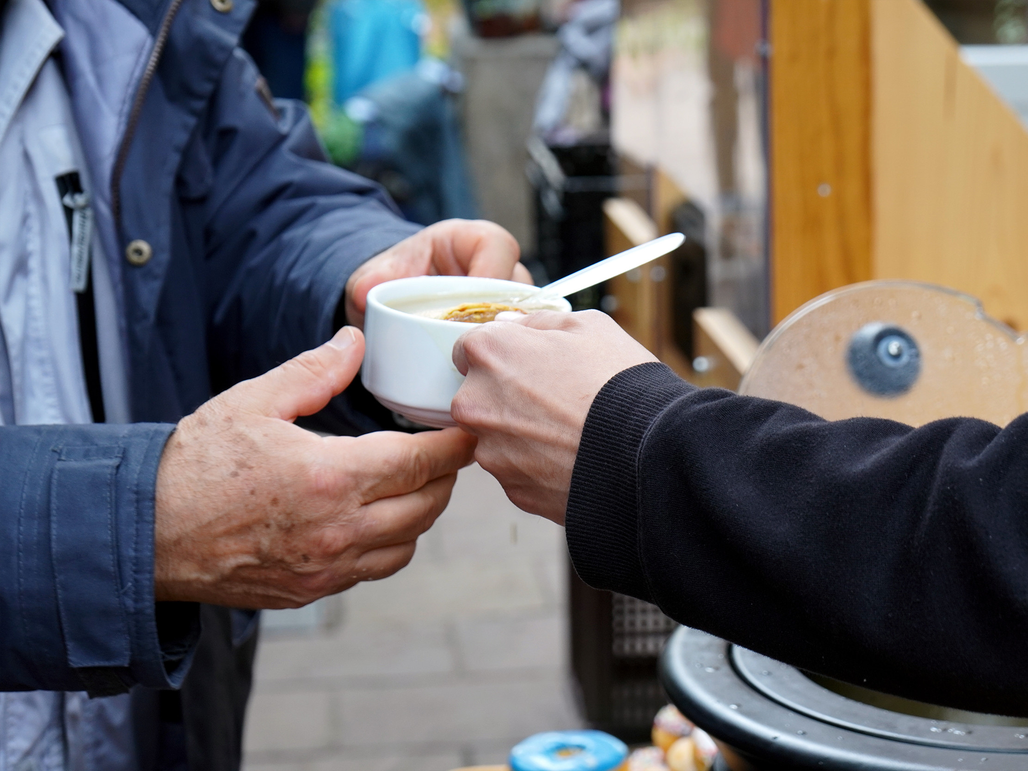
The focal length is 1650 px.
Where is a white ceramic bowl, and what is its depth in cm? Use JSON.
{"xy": [422, 343], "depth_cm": 86.3}
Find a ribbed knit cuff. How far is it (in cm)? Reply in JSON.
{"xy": [615, 477], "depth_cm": 79.1}
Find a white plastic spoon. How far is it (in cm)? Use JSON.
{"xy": [612, 266], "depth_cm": 88.7}
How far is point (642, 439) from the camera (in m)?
0.784
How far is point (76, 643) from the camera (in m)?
0.838
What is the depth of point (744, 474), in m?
0.766
